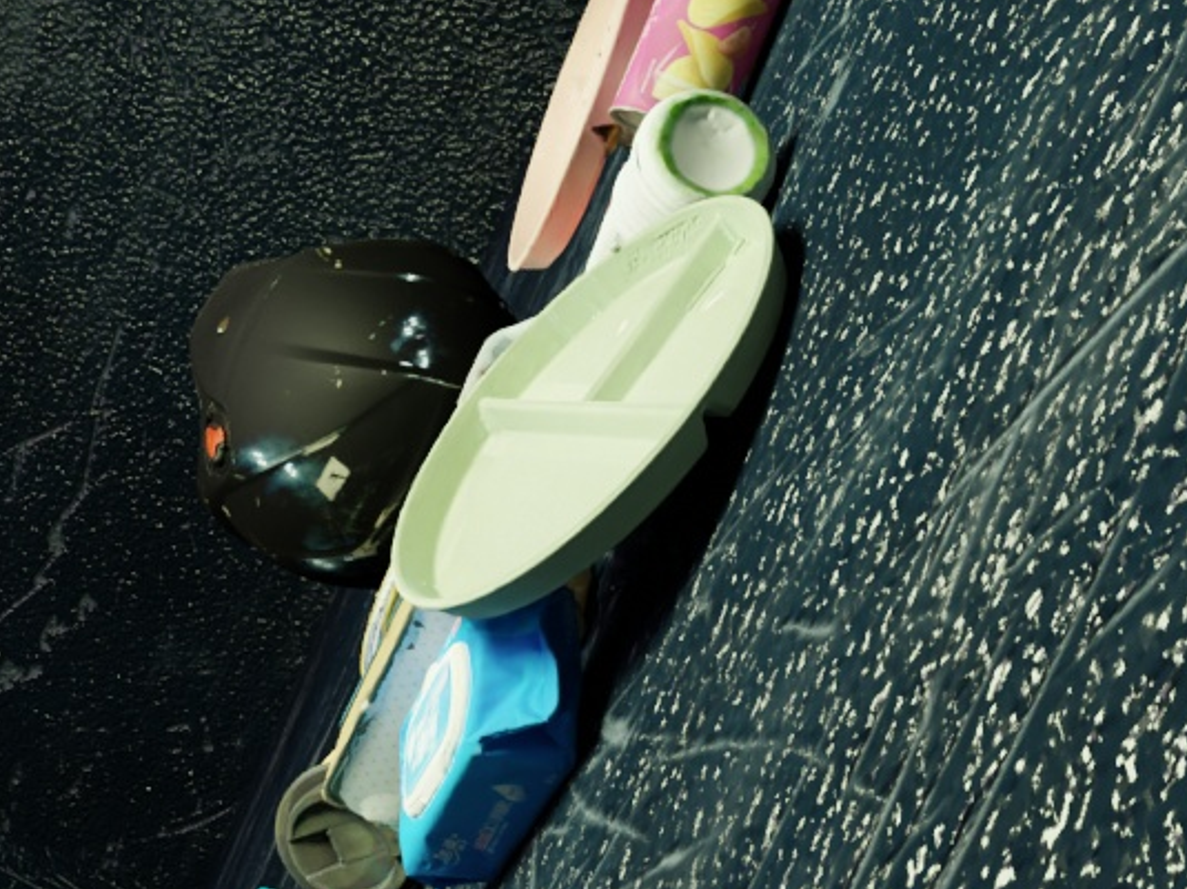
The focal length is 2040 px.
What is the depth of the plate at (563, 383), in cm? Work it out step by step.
Endpoints: (398, 588), (776, 234)
True span: about 22.7 cm
Apparent span = sqrt((776 - 398)^2 + (588 - 234)^2) = 518 px
Depth = focal length * true span / apparent span = 2040 * 22.7 / 518 = 89.4 cm
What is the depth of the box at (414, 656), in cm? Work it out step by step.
Endpoints: (587, 572), (355, 812)
True span: about 16.7 cm
Apparent span = sqrt((587 - 355)^2 + (812 - 572)^2) = 334 px
Depth = focal length * true span / apparent span = 2040 * 16.7 / 334 = 102.0 cm
